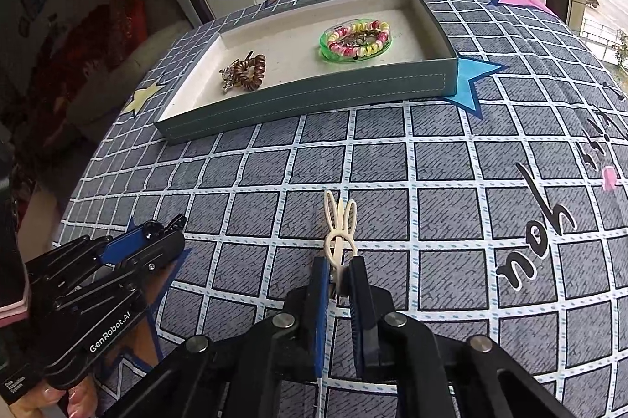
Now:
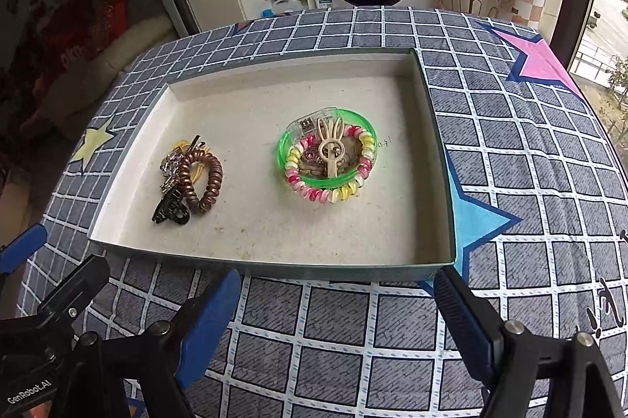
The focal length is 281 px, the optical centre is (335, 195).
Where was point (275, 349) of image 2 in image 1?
[329, 152]
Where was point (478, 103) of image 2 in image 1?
[465, 16]
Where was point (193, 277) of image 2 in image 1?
[254, 129]
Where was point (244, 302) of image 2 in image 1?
[301, 130]
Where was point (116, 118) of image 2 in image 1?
[165, 75]
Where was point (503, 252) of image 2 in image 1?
[500, 82]
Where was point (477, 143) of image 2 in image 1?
[467, 33]
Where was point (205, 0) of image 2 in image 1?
[224, 2]
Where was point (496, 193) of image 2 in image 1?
[486, 55]
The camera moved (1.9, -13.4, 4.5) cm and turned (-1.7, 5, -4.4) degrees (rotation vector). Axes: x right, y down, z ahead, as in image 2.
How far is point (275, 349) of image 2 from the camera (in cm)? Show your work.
In image 1: (329, 152)
Lens distortion: too large to triangulate
Estimated depth ≈ 15.4 cm
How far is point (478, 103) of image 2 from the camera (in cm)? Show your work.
In image 1: (465, 16)
Lens distortion: too large to triangulate
Estimated depth ≈ 23.8 cm
